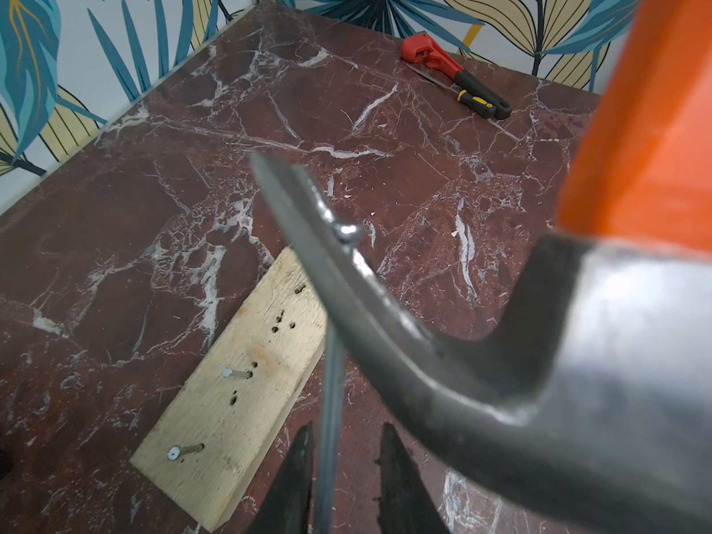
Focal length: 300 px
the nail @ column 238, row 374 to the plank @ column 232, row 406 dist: 2.2 centimetres.
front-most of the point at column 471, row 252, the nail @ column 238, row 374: The nail @ column 238, row 374.
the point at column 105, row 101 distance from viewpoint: 44.4 centimetres.
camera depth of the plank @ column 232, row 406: 23.3 centimetres.
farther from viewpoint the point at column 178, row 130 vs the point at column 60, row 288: The point at column 178, row 130.
